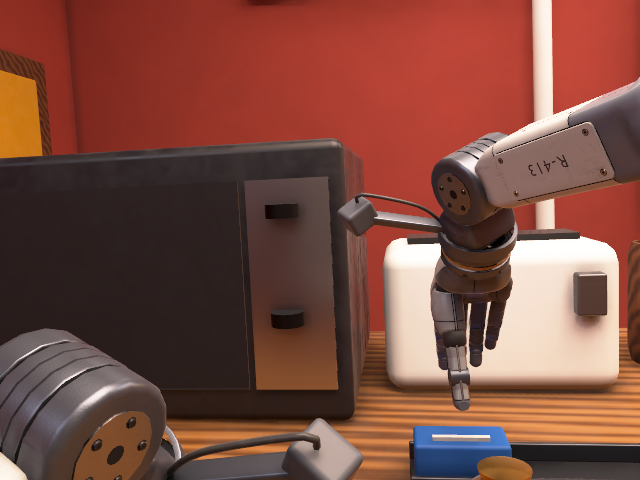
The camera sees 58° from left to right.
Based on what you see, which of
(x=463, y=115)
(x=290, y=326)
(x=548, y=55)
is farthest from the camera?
(x=463, y=115)

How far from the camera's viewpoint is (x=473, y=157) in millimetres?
431

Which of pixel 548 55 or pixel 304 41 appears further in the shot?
pixel 304 41

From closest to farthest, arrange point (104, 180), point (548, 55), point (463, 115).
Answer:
point (104, 180) < point (548, 55) < point (463, 115)

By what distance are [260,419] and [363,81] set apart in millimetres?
1874

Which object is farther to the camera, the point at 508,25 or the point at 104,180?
the point at 508,25

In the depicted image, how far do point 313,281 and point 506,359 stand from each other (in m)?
0.318

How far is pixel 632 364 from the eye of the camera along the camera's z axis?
0.956 meters

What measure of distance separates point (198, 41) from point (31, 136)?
79.4cm

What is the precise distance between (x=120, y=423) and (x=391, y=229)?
2269mm

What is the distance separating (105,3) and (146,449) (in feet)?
8.847

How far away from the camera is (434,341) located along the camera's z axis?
853 millimetres

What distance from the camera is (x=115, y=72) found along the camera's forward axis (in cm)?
254.8

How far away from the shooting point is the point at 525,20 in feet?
7.549

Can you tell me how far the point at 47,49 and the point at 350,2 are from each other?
127.8 cm

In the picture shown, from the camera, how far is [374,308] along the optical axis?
8.167 feet

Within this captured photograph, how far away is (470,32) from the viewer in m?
2.333

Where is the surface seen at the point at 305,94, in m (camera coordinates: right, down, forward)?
(-0.062, -0.617, 2.445)

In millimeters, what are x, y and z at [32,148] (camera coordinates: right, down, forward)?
(-1091, -347, 2187)

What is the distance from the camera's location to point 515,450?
2.061ft

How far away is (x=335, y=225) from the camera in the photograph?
2.449 ft

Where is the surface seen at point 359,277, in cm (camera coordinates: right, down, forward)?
(6.5, 6.2, 94.9)

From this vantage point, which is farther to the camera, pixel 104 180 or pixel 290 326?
pixel 104 180
